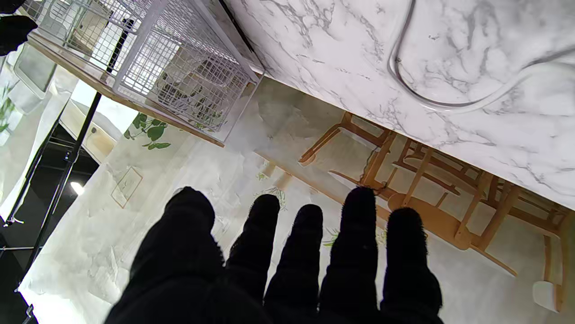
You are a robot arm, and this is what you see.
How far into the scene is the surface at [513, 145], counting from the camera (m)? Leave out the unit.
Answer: 0.27
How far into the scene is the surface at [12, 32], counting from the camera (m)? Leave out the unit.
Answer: 0.28
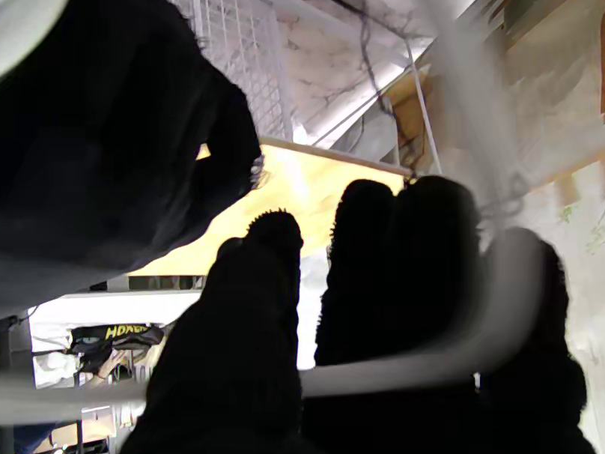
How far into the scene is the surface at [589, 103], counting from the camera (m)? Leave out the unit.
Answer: 0.49
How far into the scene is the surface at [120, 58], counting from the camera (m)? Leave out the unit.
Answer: 0.12
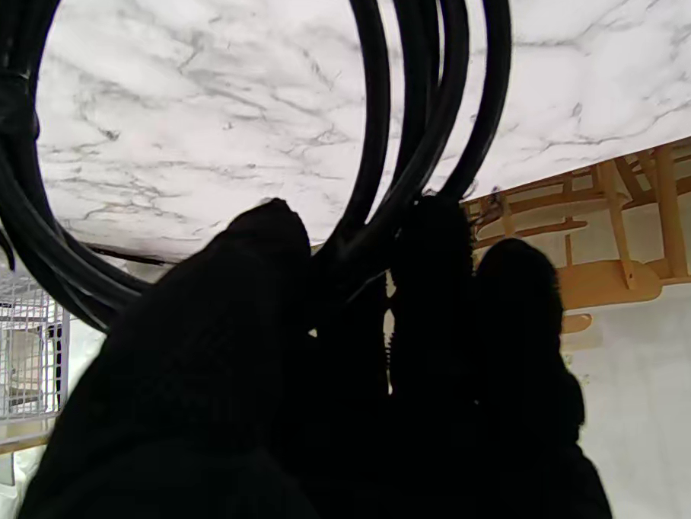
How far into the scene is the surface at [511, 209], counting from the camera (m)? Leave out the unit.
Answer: 0.60
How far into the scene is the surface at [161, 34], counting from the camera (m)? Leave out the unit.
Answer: 0.17
